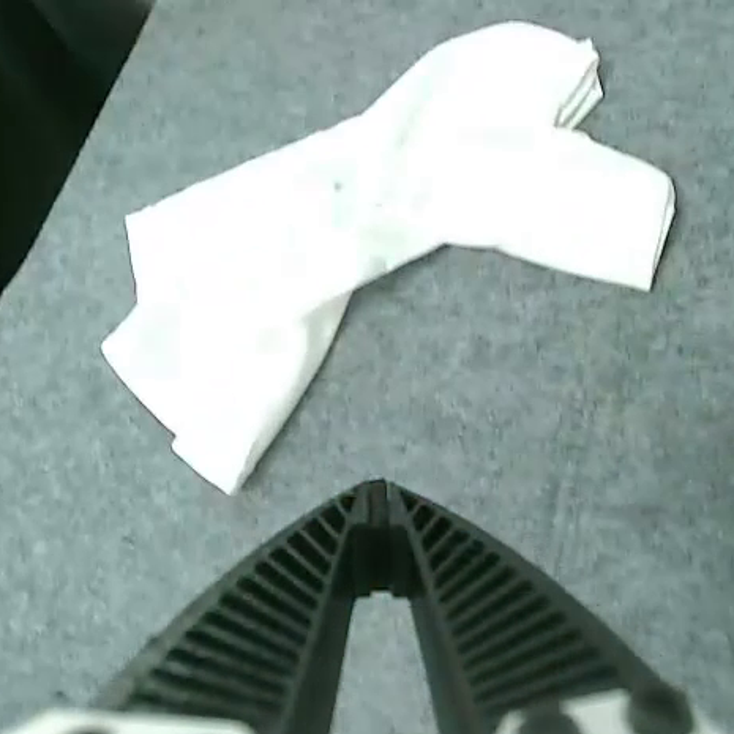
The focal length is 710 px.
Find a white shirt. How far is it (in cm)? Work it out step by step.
Pixel: (387, 237)
Edge pixels: (119, 375), (593, 142)
Apparent size = sqrt((593 - 119)**2 + (375 - 142)**2) = 528 px
Physical size ~ 28.2 cm
Depth = focal length * physical size / apparent size = 710 * 28.2 / 528 = 37.9 cm
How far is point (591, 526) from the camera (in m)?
0.322
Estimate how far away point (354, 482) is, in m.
0.359
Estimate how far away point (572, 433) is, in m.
0.339
